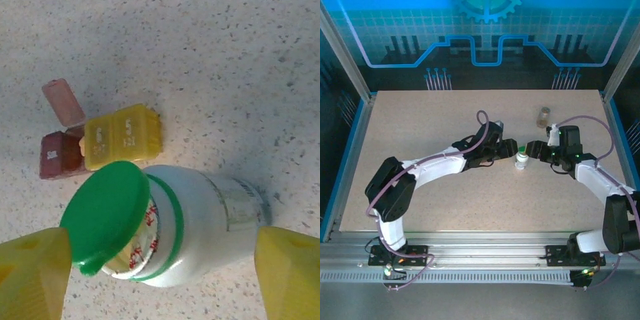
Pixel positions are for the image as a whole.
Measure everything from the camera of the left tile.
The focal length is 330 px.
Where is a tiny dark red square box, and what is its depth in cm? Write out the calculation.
Position in the image: (60, 156)
Opposite edges: (60, 131), (62, 178)
Span in the image = √((62 - 60)² + (178 - 131)²) = 47 px
Actual span ≈ 4.0 cm
Distance from the camera = focal length · actual span / span in the image = 330 · 4.0 / 47 = 28.1 cm
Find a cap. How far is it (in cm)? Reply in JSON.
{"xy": [107, 212], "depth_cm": 10.9}
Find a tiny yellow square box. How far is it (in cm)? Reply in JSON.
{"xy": [123, 137], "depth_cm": 23.6}
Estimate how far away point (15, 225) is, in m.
0.326
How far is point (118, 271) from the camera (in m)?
0.114
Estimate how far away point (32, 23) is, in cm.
39.0
